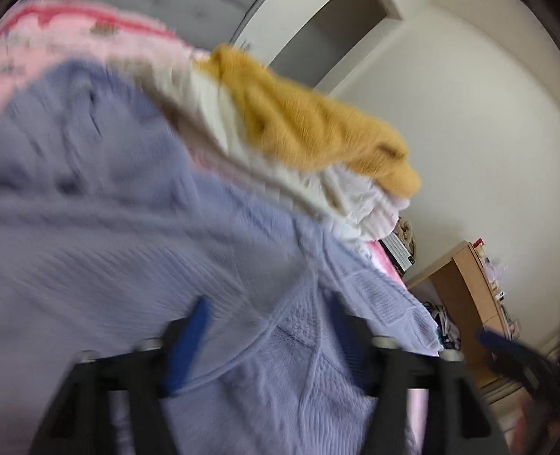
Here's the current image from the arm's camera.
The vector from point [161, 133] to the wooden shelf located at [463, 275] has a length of 1696 millimeters.
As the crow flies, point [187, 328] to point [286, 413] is 116 millimeters.
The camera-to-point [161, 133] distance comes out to 187 millimeters.
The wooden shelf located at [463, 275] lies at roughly 1167 millimeters from the camera.
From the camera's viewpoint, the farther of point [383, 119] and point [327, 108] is point [383, 119].
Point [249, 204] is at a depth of 267 millimeters.
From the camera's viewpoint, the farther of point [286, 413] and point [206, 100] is point [206, 100].
